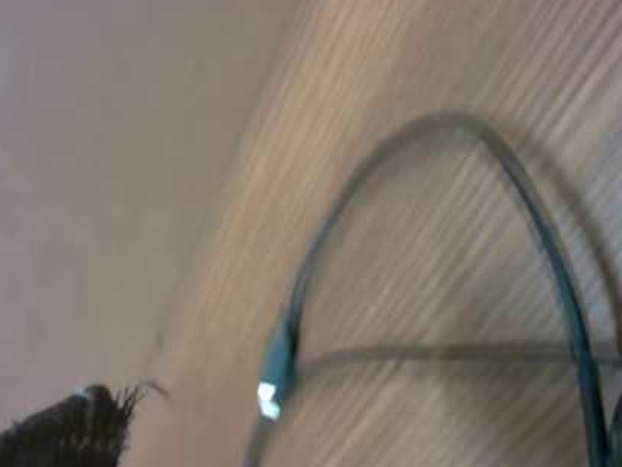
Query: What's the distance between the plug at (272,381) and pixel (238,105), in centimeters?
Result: 14.1
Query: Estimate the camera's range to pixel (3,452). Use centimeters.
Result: 7.2
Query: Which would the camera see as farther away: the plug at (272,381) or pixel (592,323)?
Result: plug at (272,381)
